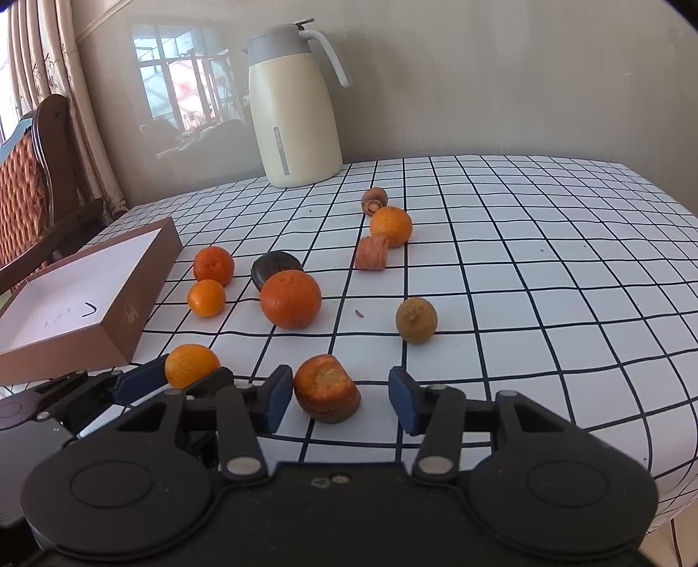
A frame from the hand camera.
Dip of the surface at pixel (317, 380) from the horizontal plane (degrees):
19
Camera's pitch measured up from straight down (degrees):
55
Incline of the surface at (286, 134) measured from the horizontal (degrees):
84
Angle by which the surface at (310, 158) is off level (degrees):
89
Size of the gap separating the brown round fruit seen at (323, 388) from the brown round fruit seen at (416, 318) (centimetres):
5
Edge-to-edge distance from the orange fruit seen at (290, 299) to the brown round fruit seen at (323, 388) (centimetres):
6
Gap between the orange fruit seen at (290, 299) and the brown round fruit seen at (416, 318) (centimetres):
5
